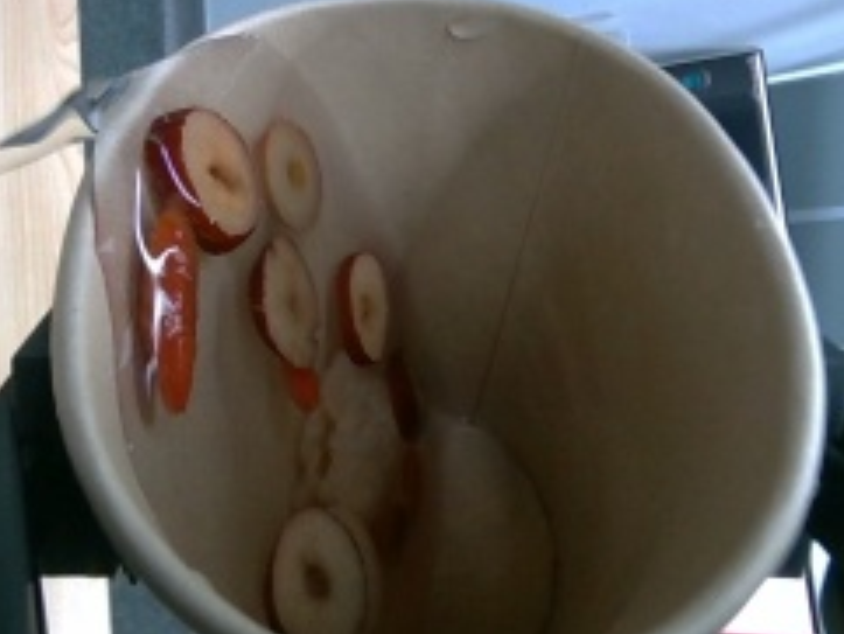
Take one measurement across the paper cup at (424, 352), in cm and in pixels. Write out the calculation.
Physical span ≈ 7.2 cm
Opposite edges: (92, 501), (764, 200)
Span in the image = √((764 - 92)² + (501 - 200)²) = 736 px
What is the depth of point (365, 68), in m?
0.107
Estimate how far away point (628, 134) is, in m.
0.093
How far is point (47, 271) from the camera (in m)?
0.463
